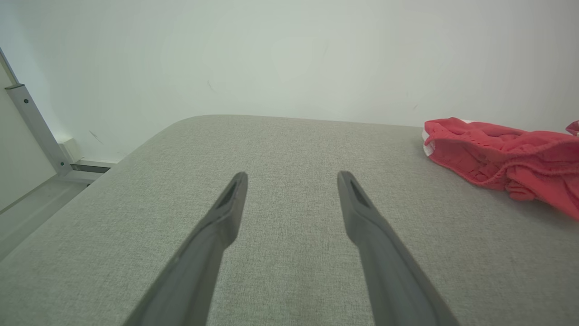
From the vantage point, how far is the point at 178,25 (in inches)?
21.95

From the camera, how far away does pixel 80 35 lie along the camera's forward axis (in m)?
0.591

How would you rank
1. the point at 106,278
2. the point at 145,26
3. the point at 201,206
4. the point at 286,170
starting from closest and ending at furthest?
1. the point at 106,278
2. the point at 201,206
3. the point at 286,170
4. the point at 145,26

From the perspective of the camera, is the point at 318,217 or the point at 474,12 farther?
the point at 474,12

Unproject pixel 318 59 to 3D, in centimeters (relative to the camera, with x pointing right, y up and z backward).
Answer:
(7.5, 29.6, -57.0)

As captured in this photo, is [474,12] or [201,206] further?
[474,12]

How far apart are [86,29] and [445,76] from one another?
996mm

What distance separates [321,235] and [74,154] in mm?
1017

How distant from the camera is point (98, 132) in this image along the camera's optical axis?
75.1 cm

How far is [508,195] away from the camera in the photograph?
26.7cm

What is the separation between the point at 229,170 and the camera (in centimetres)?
30.5

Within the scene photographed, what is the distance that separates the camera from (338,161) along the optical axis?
32.0cm

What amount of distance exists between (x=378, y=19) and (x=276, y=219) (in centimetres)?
54.9

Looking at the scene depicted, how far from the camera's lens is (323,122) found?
1.496 feet

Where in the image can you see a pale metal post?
[36,131]

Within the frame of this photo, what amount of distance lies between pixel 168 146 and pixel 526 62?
2.835 ft

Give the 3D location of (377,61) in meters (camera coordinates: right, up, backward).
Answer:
(0.225, 0.288, -0.559)

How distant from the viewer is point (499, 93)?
56.9 cm
